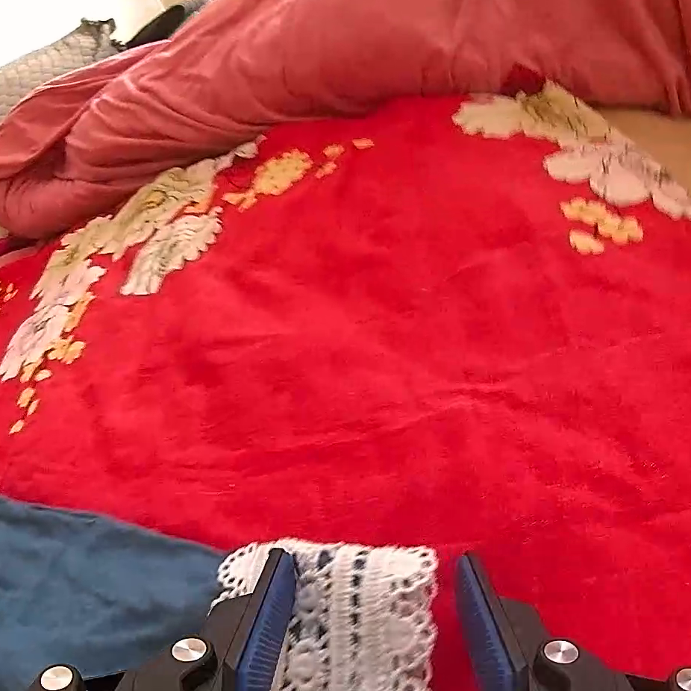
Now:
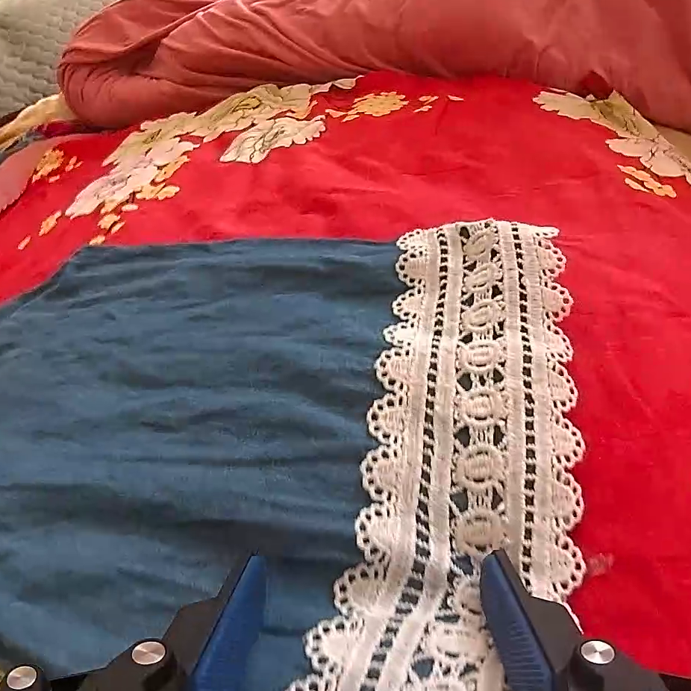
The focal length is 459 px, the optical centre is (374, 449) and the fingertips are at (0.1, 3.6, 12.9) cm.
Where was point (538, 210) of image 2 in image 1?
[454, 324]
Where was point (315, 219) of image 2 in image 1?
[198, 396]
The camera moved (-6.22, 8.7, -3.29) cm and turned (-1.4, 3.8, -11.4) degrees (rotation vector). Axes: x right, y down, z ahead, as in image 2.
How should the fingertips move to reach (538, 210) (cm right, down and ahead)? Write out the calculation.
Same point in image 1: (454, 324)
Lens distortion: too large to triangulate
Estimated depth ~ 22.5 cm
Right of the camera ~ 9.4 cm
Down from the camera ~ -13.8 cm
From the fingertips = (right, down, depth) - fingertips = (9.4, -13.8, 22.5) - (0.1, 3.6, 12.9) = (9.3, -17.4, 9.6) cm
Between the fingers? no
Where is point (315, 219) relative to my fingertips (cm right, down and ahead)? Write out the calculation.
Same point in image 1: (198, 396)
Lens distortion: significant, but it mostly cancels in the depth
With the camera's turn undone = (198, 396) rotated by (1.4, -3.8, 11.4) degrees = (177, 345)
Disparity in x = 177 - 315 = -138 px
Pixels from centre = 177 - 374 = -197 px
Depth = (focal length * move right - pixels from centre * move ahead) / disparity = (459 * (-6.22) - (-197) * (-3.29)) / (-138) = (-2854.98 - 648.13) / (-138) = -3503.11 / (-138) = 25.4 cm
Right of the camera ~ -3.6 cm
Down from the camera ~ -14.1 cm
From the fingertips = (right, down, depth) - fingertips = (-3.6, -14.1, 25.4) - (0.1, 3.6, 12.9) = (-3.7, -17.7, 12.5) cm
Between the fingers? no
